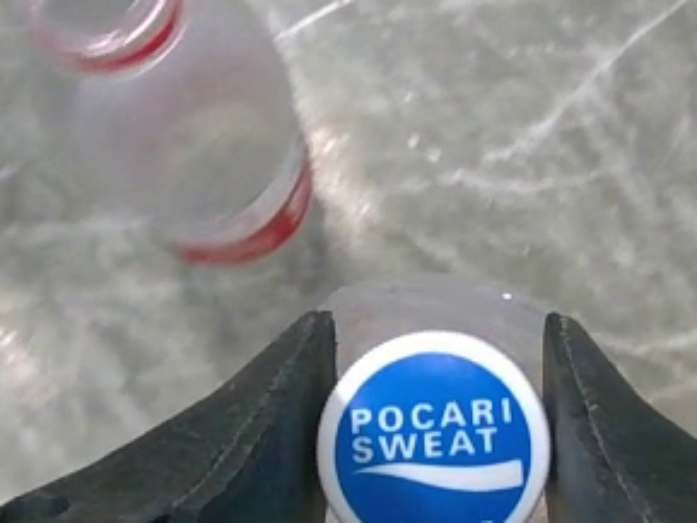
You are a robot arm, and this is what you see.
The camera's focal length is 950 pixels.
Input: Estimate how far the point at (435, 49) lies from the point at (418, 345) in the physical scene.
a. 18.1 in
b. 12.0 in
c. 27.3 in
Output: b.
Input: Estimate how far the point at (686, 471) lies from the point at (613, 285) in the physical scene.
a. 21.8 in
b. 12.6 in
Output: b.
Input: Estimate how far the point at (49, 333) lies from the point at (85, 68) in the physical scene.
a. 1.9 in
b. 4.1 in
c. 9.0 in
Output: c.
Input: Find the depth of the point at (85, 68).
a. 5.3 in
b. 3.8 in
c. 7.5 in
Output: c.
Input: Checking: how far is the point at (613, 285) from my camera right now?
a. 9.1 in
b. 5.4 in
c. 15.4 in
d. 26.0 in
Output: c.
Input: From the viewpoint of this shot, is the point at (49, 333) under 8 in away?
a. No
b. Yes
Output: a.
